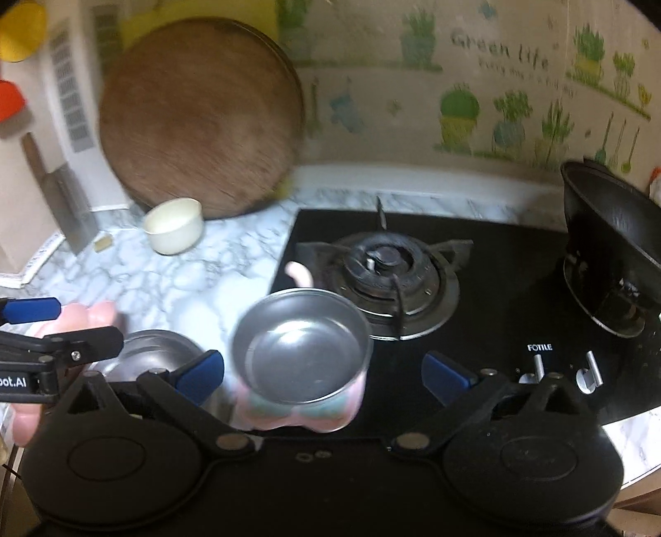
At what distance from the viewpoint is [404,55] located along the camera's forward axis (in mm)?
425

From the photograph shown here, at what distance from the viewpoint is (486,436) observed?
0.176 feet

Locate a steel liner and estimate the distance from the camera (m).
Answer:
(302, 355), 0.305 m

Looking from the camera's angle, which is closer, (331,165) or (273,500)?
(273,500)

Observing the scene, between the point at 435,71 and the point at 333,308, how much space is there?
1.534 ft

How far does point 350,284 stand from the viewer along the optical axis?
39.5cm

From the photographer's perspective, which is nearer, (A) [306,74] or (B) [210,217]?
(A) [306,74]

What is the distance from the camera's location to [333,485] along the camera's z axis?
45mm

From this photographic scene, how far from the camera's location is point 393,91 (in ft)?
1.573

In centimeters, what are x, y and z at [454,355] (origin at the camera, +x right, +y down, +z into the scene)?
(15.1, 8.7, 32.9)

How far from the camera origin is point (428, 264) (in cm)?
38.4

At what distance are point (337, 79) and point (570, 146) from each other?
1.703ft

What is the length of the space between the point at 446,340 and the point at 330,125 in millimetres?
444

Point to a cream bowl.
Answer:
(174, 225)

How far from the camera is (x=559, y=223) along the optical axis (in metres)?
0.537

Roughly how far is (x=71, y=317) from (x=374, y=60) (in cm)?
65.8

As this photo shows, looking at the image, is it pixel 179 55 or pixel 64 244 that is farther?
pixel 64 244

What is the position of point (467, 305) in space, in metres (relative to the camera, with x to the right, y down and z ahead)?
(0.193, 0.034, 0.383)

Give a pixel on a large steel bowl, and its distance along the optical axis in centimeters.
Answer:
[153,355], 31.2 centimeters

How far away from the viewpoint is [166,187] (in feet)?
1.667
